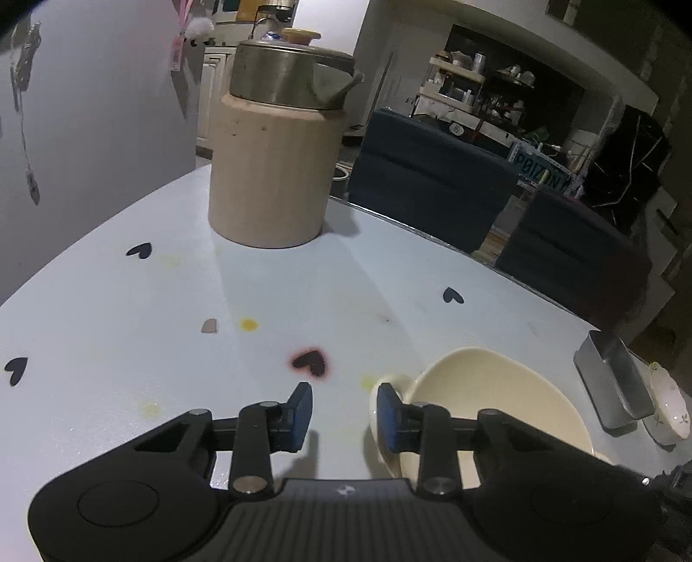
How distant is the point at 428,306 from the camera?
0.352 m

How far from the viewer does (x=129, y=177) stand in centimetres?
69.3

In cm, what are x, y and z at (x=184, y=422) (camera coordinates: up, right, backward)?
(-3.3, -5.0, -8.8)

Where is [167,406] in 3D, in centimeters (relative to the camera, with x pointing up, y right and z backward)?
(-6.5, -12.9, -20.1)

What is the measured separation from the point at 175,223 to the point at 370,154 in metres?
0.569

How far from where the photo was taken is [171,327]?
0.811 ft

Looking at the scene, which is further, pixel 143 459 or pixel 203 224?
pixel 203 224

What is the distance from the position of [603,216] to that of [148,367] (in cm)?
211.4

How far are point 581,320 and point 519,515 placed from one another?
0.532 meters

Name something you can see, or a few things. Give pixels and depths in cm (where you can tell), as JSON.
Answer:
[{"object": "cream bowl", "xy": [488, 402]}, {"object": "pale blue table", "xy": [129, 311], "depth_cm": 24.4}]

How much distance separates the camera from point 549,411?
0.674 ft

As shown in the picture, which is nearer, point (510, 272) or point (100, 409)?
point (100, 409)

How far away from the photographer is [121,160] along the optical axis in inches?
24.85

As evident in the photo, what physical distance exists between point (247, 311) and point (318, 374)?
0.290 ft

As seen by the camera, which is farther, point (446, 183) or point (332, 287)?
point (446, 183)

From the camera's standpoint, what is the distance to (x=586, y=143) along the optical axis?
4.262 feet

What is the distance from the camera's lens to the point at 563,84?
1313 mm

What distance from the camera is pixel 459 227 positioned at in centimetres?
77.4
